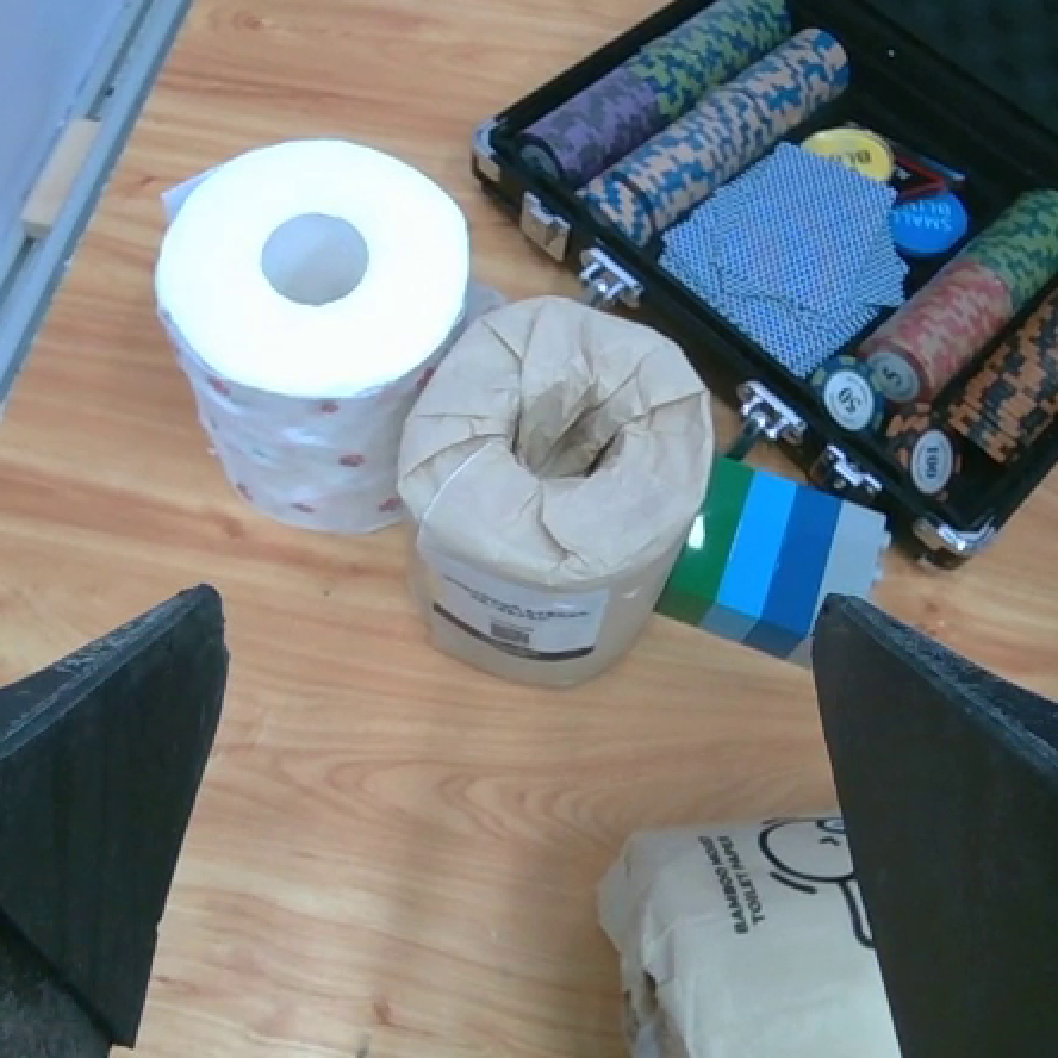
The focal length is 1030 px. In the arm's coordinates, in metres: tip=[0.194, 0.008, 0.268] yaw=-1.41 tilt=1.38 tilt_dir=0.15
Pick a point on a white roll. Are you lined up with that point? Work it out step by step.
White roll: pixel (310, 282)
Going straight down, the gripper lands at: (476, 871)
Error right in the image ≈ -0.067 m
Error up in the image ≈ 0.184 m
Image right, in the arm's axes = (cos(yaw), sin(yaw)) = (cos(-1.41), sin(-1.41)) = (0.160, -0.987)
Image up, in the arm's axes = (-sin(yaw), cos(yaw)) = (0.987, 0.160)
Move = error right × image right + error up × image up = -0.067 × (0.160, -0.987) + 0.184 × (0.987, 0.160) = (0.171, 0.096) m
Goal = tip + move = (0.194, 0.008) + (0.171, 0.096) = (0.365, 0.104) m
Distance to move = √(0.171² + 0.096²) = 0.196 m
Lined up (within 0.02 m)? 0.196 ≥ 0.02, so no
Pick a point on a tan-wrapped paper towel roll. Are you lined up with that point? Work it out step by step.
Tan-wrapped paper towel roll: pixel (556, 451)
Going straight down, the gripper lands at: (476, 871)
Error right in the image ≈ 0.021 m
Error up in the image ≈ 0.124 m
Image right, in the arm's axes = (cos(yaw), sin(yaw)) = (cos(-1.41), sin(-1.41)) = (0.160, -0.987)
Image up, in the arm's axes = (-sin(yaw), cos(yaw)) = (0.987, 0.160)
Move = error right × image right + error up × image up = 0.021 × (0.160, -0.987) + 0.124 × (0.987, 0.160) = (0.126, -0.001) m
Goal = tip + move = (0.194, 0.008) + (0.126, -0.001) = (0.320, 0.007) m
Distance to move = √(0.126² + (-0.001)²) = 0.126 m
Lined up (within 0.02 m)? 0.126 ≥ 0.02, so no
